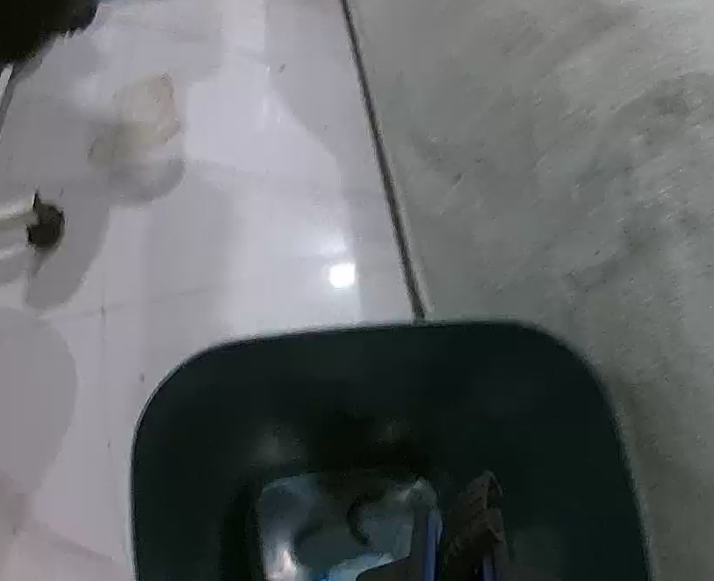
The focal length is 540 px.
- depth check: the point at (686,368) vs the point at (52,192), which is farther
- the point at (52,192)
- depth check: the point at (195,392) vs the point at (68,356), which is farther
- the point at (68,356)
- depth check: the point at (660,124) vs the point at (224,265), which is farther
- the point at (224,265)
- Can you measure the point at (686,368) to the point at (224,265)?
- 0.483 m
